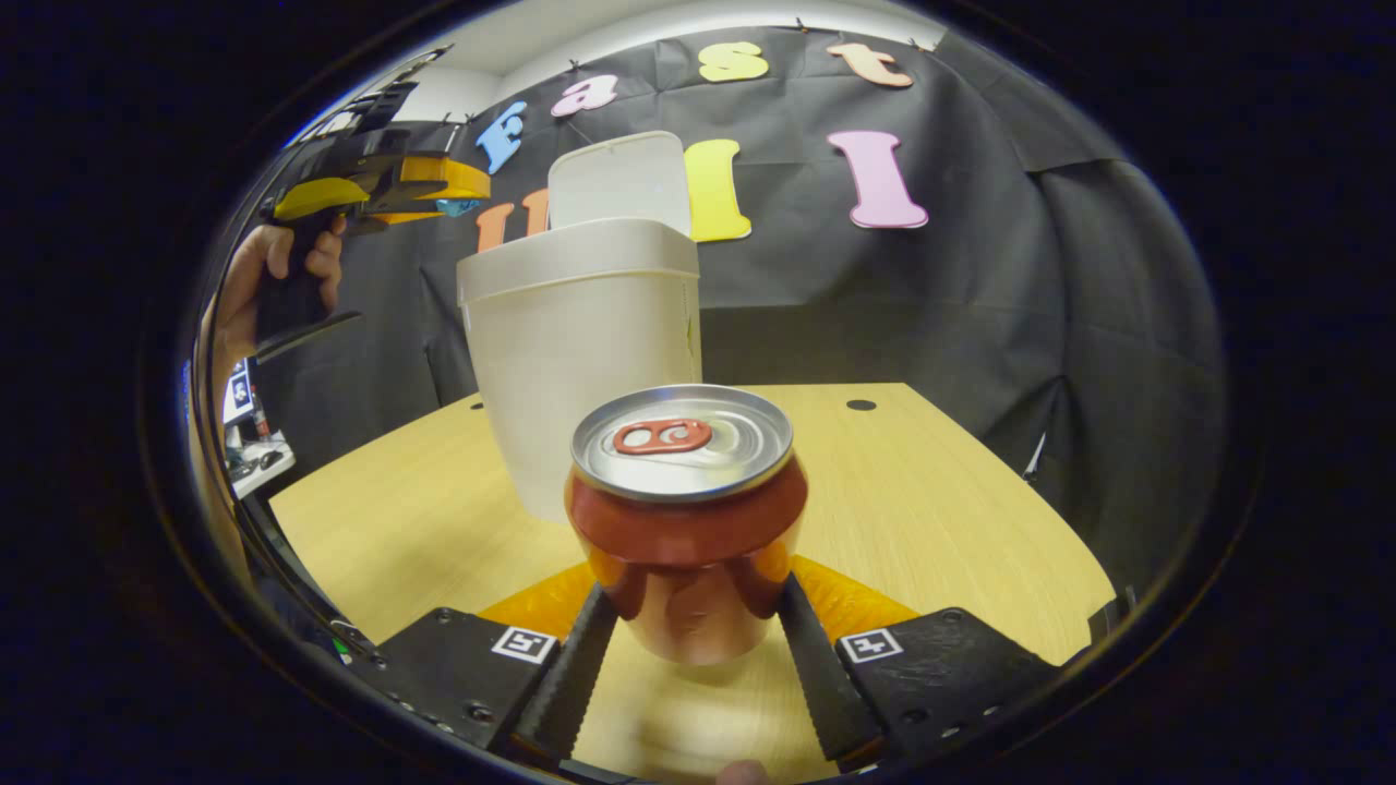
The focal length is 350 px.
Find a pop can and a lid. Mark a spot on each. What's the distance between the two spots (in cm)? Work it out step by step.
Pop can: pixel (685, 492), depth ~ 6.9 cm
Lid: pixel (685, 443), depth ~ 8.3 cm
Offset in the image plane ~ 1.0 cm
Depth offset = 8.3 - 6.9 = 1.4 cm
Distance = sqrt(offset in the image plane**2 + depth offset**2) = sqrt(1.0**2 + 1.4**2) = 1.7 cm
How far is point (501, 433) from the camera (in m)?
0.294
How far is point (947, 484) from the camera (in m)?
0.310
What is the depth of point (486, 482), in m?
0.399
